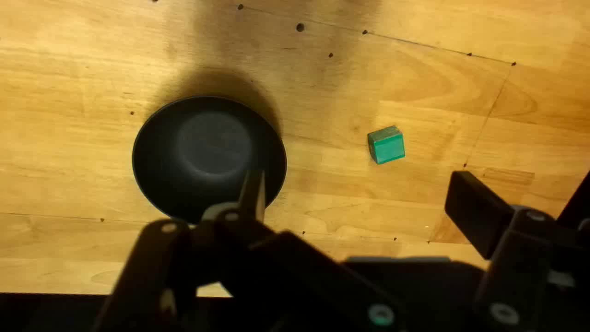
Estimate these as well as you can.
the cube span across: 0.04 m
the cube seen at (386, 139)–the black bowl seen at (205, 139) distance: 0.23 m
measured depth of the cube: 0.44 m
